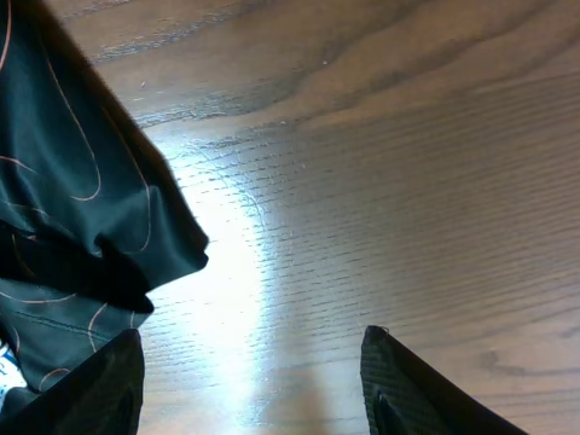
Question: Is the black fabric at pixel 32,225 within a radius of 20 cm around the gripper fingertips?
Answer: Yes.

